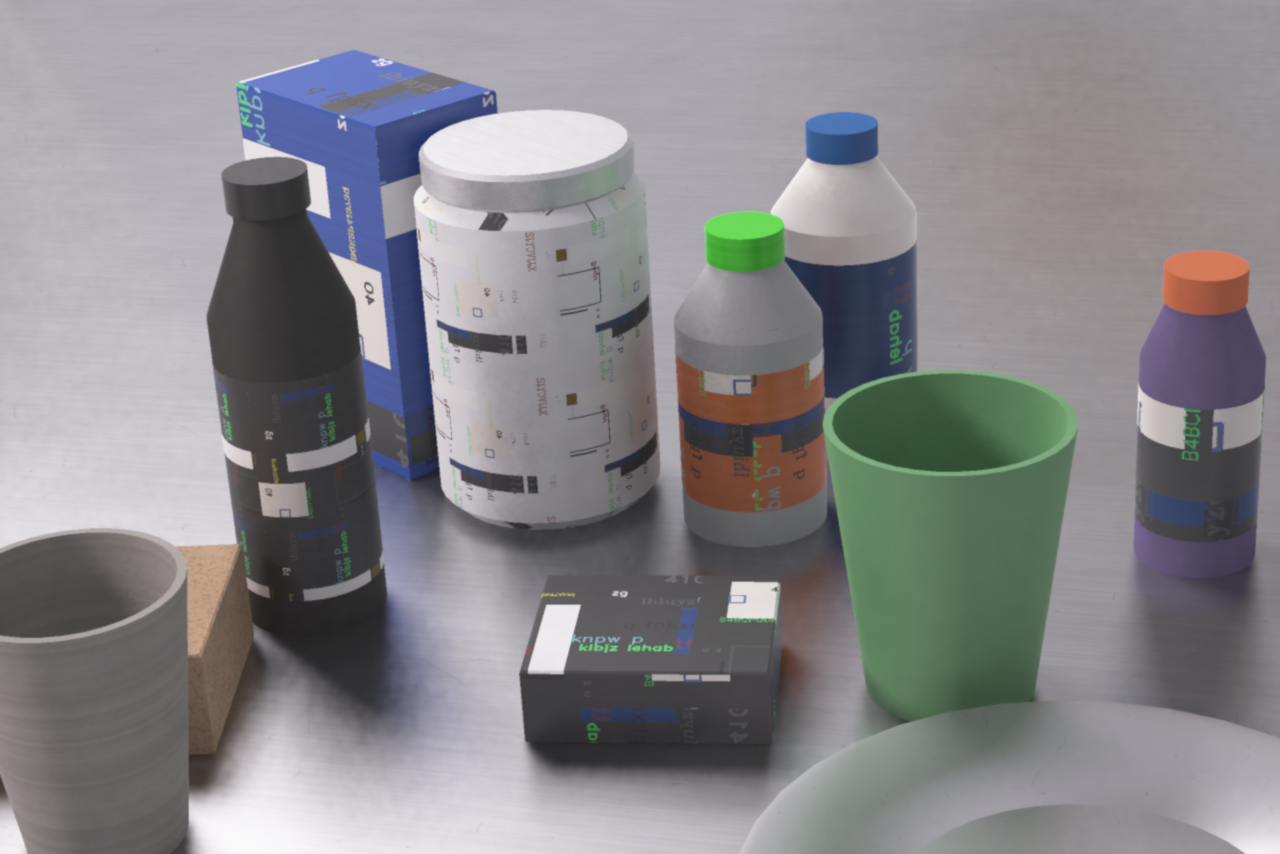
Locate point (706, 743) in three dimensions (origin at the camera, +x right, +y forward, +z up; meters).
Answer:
(0.022, 0.838, -0.106)

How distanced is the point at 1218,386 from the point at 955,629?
0.150 m

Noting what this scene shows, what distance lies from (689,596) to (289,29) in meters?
0.908

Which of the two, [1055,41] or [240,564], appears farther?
[1055,41]

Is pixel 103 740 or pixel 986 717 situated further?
pixel 986 717

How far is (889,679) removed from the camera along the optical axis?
2.763ft

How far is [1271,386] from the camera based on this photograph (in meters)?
1.076

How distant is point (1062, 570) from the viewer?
93.6 cm

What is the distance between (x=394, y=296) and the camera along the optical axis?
1.001 metres

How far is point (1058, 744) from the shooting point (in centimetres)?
80.6

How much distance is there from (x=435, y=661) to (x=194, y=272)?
435 millimetres

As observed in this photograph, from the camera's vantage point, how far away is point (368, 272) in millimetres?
1007

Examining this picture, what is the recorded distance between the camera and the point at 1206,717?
81.0 centimetres

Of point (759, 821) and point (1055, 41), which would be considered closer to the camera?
point (759, 821)

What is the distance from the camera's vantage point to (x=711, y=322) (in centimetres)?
93.7

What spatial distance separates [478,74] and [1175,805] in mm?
894

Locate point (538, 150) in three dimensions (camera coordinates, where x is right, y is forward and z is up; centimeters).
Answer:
(-3.9, 95.2, 10.5)
